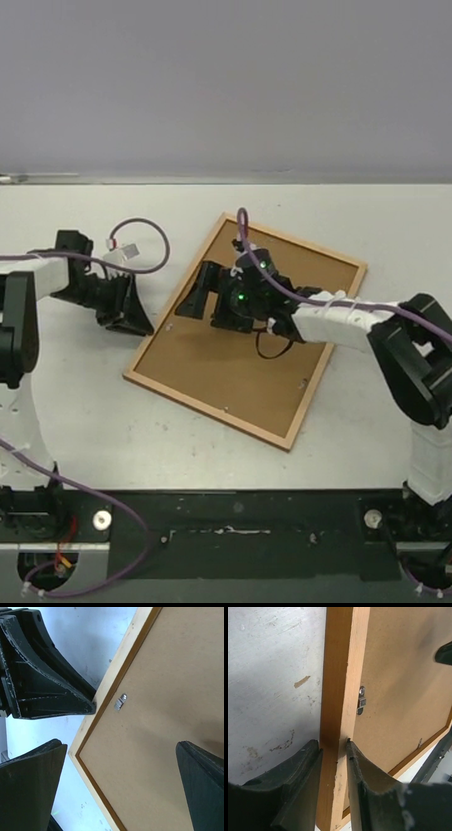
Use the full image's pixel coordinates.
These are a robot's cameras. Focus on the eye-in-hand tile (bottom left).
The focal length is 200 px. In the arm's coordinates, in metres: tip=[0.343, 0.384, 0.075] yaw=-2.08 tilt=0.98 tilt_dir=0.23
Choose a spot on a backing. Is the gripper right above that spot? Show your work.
Backing: pixel (217, 677)
Going straight down, the gripper lands at: (162, 730)
Offset right in the picture ≈ 0.045 m
Offset up in the picture ≈ 0.048 m
Picture right, in the arm's axes = (cos(yaw), sin(yaw)) = (cos(-2.08), sin(-2.08)) = (-0.487, -0.873)
Picture up, in the arm's axes = (-sin(yaw), cos(yaw)) = (0.873, -0.487)
Move = offset right × picture right + offset up × picture up = 0.045 × (-0.487, -0.873) + 0.048 × (0.873, -0.487) = (0.020, -0.063) m
New position = tip + move = (0.343, 0.384) + (0.020, -0.063) = (0.363, 0.321) m
Distance to move = √(0.020² + (-0.063)²) = 0.066 m
Lined up (within 0.02 m)? 0.066 ≥ 0.02, so no
